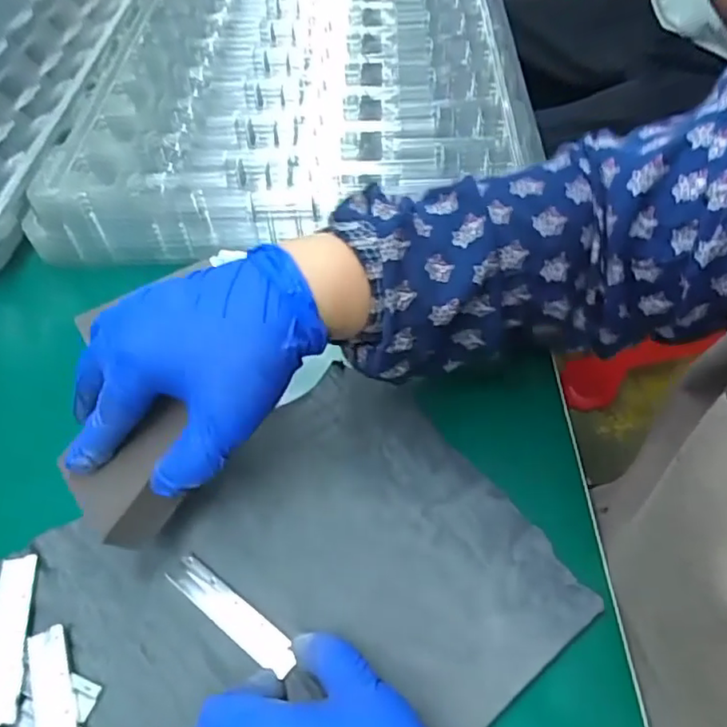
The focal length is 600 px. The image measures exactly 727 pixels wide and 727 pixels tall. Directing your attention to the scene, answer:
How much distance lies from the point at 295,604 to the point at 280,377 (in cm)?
12.0

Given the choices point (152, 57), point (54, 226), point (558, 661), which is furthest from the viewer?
point (152, 57)

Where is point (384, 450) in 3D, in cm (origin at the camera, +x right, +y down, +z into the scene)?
(1.2, 5.1, 34.4)

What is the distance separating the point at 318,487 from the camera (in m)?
0.336

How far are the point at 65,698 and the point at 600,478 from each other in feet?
3.963

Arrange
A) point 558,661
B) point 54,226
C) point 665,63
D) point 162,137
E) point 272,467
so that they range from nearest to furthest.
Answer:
point 558,661 < point 272,467 < point 54,226 < point 162,137 < point 665,63

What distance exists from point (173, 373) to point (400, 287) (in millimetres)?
106

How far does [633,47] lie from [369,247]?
97.6 cm

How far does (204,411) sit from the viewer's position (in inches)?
10.00

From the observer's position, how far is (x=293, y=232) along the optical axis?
1.454ft

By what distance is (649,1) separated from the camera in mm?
974

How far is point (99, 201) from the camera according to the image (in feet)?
1.450

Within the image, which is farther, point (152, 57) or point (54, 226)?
point (152, 57)

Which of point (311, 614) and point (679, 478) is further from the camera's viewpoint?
point (311, 614)

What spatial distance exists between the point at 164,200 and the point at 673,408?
37.6cm

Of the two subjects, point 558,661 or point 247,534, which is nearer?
point 558,661

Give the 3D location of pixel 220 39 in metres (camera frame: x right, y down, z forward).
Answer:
(-0.144, -0.325, 0.628)

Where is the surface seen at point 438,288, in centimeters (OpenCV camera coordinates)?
(3.5, -3.5, 28.1)

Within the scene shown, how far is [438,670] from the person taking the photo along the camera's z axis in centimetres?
27.1

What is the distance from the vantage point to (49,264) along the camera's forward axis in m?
0.473

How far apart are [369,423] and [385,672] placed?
138 millimetres

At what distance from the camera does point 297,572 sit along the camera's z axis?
30.5cm

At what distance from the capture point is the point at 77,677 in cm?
27.4
